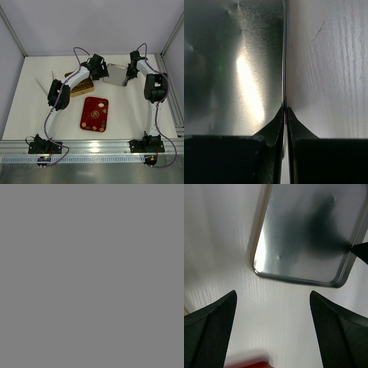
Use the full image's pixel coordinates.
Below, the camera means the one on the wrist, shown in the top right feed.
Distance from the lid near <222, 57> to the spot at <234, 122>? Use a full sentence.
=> Taking depth into account, the spot at <234, 122> and the lid near <222, 57> are 0.072 metres apart.
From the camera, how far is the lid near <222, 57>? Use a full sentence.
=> Relative to the camera, the lid near <222, 57> sits at a depth of 0.134 metres.
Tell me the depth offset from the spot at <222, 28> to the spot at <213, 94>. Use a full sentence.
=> The depth of the spot at <213, 94> exceeds that of the spot at <222, 28> by 0.032 metres.
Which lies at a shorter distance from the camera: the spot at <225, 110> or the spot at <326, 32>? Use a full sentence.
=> Out of the spot at <225, 110> and the spot at <326, 32>, closest to the camera is the spot at <326, 32>.
